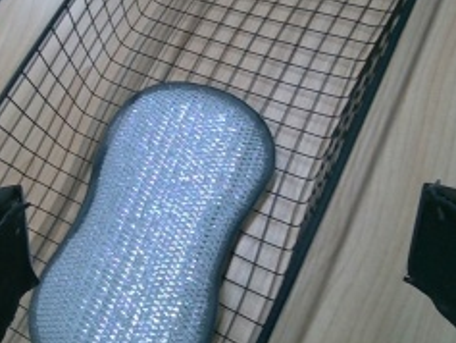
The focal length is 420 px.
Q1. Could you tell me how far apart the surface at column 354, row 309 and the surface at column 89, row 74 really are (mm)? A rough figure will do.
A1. 210 mm

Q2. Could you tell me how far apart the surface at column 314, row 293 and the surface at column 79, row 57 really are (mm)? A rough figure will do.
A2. 208 mm

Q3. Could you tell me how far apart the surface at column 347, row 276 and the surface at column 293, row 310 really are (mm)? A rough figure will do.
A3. 32 mm

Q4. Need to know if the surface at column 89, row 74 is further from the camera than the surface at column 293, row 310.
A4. yes

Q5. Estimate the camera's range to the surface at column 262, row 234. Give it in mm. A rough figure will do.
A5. 225 mm

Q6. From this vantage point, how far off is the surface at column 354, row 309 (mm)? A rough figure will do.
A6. 211 mm

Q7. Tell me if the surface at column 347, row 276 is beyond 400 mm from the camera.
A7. no

